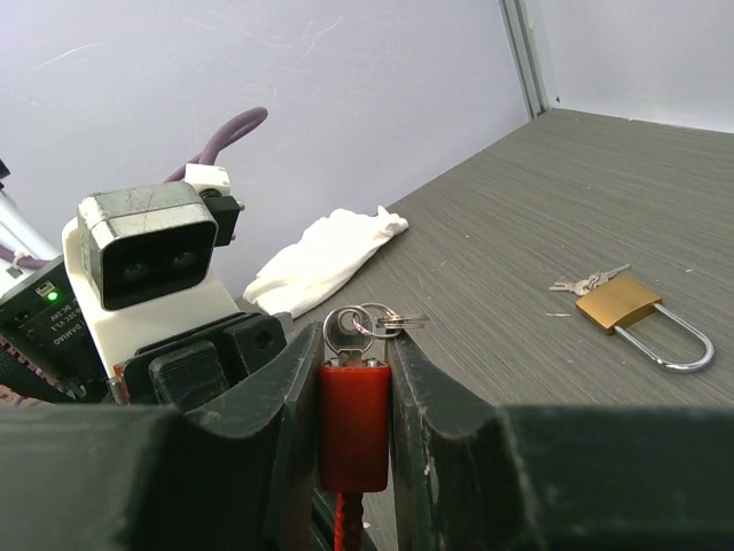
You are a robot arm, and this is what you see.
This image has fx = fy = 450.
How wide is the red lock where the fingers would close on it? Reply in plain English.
In reality, the red lock is 17mm wide.

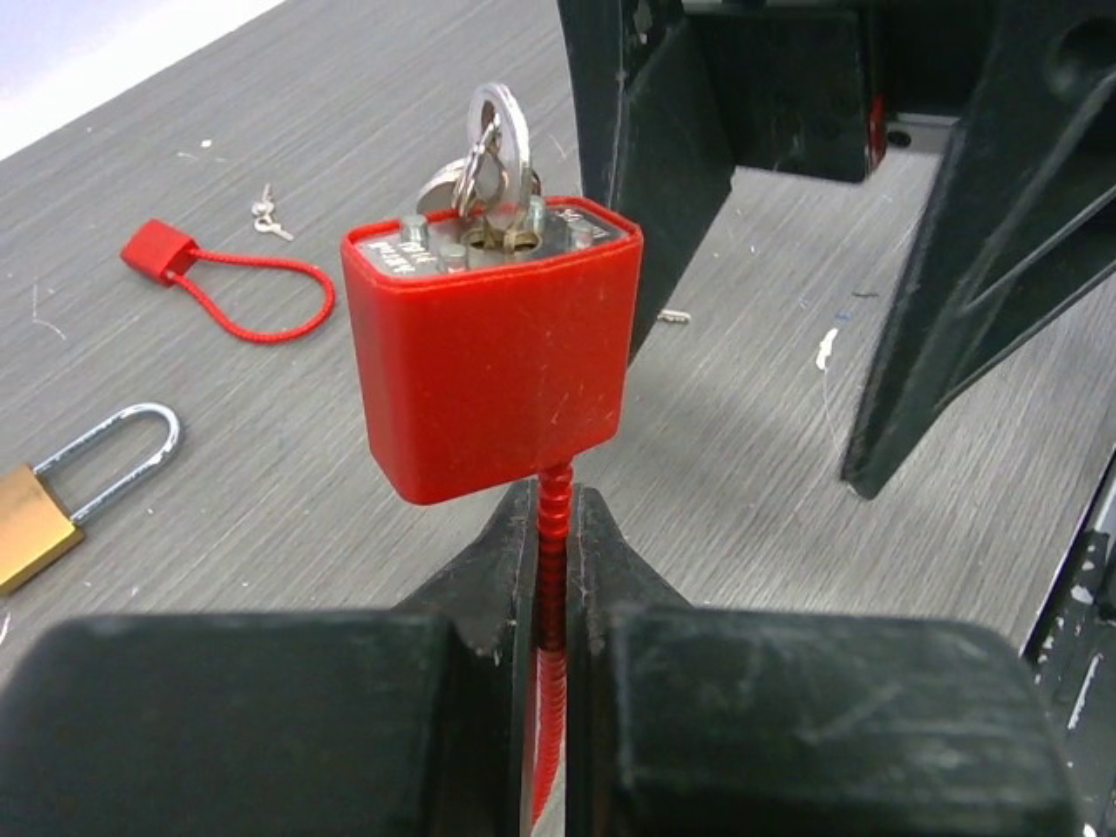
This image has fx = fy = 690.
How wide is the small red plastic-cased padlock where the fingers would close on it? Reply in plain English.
In reality, the small red plastic-cased padlock is 33mm wide.

